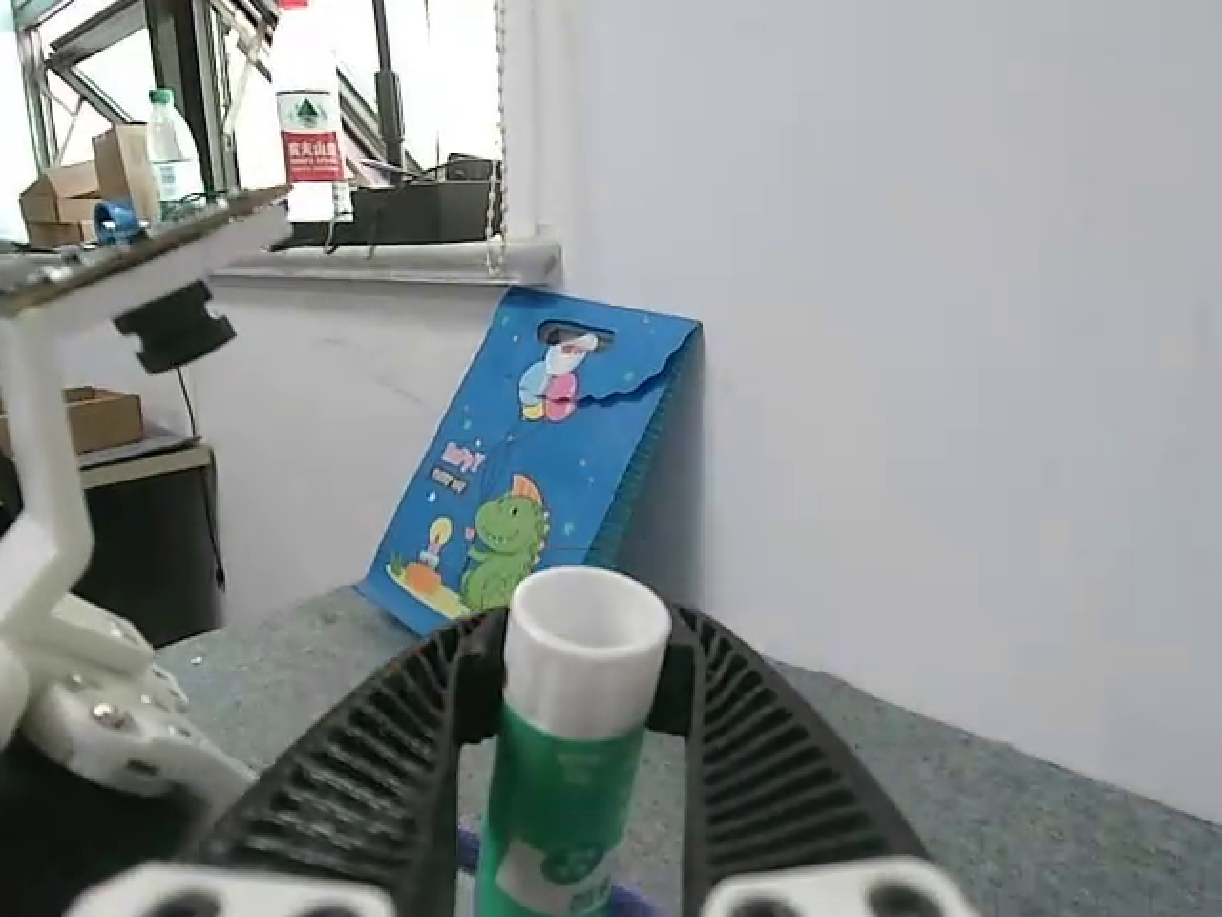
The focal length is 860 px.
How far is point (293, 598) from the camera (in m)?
1.113
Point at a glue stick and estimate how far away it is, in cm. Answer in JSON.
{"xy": [571, 736], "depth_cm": 11.2}
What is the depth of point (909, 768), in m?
0.460
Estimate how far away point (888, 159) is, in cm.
45.8
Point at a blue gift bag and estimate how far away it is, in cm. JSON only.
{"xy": [539, 480], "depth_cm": 58.5}
